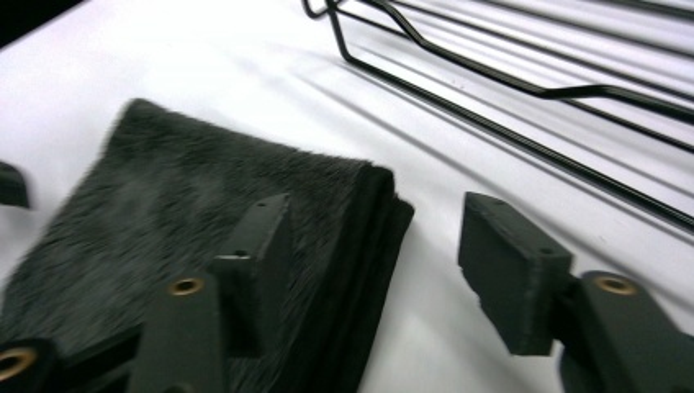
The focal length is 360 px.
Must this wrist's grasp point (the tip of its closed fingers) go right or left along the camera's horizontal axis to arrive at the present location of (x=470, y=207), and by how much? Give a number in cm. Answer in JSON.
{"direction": "right", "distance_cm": 2.3}

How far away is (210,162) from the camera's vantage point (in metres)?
0.17

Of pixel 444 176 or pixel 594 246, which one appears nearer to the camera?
pixel 594 246

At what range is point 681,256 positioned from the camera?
0.12 meters

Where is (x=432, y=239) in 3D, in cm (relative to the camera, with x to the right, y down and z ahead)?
(3.4, 1.7, 13.9)

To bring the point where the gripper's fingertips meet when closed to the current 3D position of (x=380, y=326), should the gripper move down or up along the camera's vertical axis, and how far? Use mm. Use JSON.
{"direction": "down", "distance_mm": 38}

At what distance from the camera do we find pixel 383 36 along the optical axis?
0.21 meters

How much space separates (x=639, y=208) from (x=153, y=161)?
20.8 cm

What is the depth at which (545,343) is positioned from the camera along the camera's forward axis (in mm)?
74

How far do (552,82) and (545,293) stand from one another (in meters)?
0.13

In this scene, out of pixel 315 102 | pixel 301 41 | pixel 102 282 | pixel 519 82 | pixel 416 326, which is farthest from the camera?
pixel 301 41

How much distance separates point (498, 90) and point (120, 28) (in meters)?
0.31

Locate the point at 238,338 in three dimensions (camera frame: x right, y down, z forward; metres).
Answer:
(-0.022, 0.029, 0.072)

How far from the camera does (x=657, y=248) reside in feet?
0.39

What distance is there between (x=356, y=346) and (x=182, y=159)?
11.9 centimetres

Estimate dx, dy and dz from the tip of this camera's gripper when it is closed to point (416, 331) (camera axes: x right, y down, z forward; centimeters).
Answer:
(1.5, 3.8, 1.0)

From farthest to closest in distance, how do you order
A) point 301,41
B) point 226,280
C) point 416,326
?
point 301,41 > point 416,326 > point 226,280

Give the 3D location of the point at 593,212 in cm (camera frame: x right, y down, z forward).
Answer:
(9.2, 0.5, 13.0)

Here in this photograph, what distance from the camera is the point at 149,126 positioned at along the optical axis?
0.582ft

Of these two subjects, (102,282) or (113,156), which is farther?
(113,156)

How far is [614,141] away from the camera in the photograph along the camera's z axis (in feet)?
0.47

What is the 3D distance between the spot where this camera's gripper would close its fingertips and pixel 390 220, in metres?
0.03

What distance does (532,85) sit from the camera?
0.16m

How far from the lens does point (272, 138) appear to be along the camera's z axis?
188 mm

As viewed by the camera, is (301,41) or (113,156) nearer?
(113,156)

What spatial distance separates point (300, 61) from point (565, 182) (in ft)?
0.53
